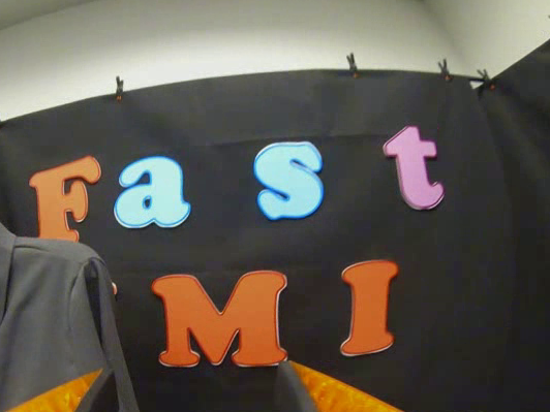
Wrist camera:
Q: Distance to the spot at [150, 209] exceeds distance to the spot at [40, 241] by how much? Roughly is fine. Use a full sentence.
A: Compared with the spot at [40, 241], the spot at [150, 209] is farther from the lens by 679 millimeters.
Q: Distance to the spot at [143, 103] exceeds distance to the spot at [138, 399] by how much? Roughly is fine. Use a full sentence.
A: Compared with the spot at [138, 399], the spot at [143, 103] is farther from the lens by 222 millimeters.
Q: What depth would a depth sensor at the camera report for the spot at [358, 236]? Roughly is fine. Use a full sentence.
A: The camera is separated from the spot at [358, 236] by 1016 millimeters.
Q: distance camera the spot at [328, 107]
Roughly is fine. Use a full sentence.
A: The camera depth at the spot at [328, 107] is 1103 millimeters.
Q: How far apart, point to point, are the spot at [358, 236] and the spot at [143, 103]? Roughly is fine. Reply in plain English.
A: Straight-line distance, the spot at [358, 236] to the spot at [143, 103]: 895 millimeters.
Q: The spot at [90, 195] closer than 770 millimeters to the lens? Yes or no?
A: No
